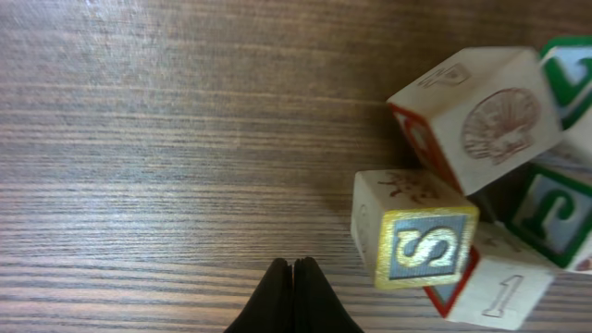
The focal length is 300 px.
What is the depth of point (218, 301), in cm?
13.3
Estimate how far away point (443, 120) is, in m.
0.077
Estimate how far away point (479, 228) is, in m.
0.118
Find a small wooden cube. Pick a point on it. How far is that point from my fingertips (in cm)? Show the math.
Where the fingertips would meet: pixel (294, 273), depth: about 9.5 cm
Small wooden cube: pixel (413, 217), depth: about 8.8 cm
Ahead = object depth - fingertip depth = 8.8 - 9.5 = -0.7 cm
Right of the fingertips: about 3.5 cm
Down from the fingertips: about -1.9 cm
Total distance = sqrt(ahead^2 + right^2 + down^2) = sqrt((-0.7)^2 + 3.5^2 + (-1.9)^2) = 4.0 cm
